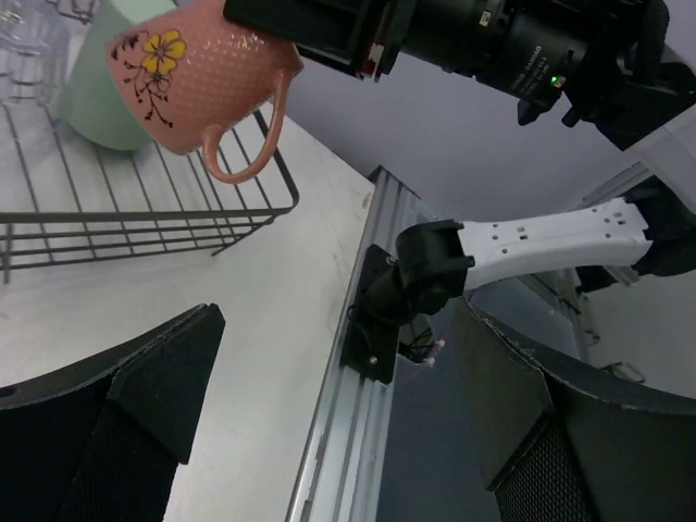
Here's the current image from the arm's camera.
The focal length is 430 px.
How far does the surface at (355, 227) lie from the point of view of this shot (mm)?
634mm
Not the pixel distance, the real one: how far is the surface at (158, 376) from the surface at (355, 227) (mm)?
537mm
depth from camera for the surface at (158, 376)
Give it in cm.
10.5cm
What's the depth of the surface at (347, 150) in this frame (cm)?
73.9cm
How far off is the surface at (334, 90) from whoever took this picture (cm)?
67.1cm
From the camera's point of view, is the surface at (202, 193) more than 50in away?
No
